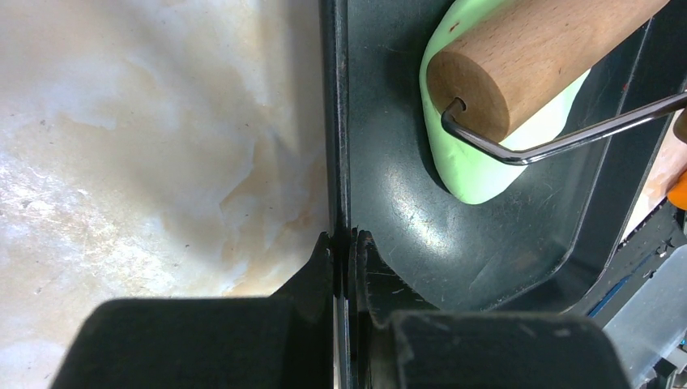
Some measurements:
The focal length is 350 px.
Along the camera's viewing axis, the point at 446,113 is 13.1 cm out.
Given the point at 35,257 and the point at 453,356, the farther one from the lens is the point at 35,257.
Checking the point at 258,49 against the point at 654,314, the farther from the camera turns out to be the point at 654,314.
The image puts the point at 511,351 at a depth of 3.2 cm.
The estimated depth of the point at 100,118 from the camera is 9.8 cm.
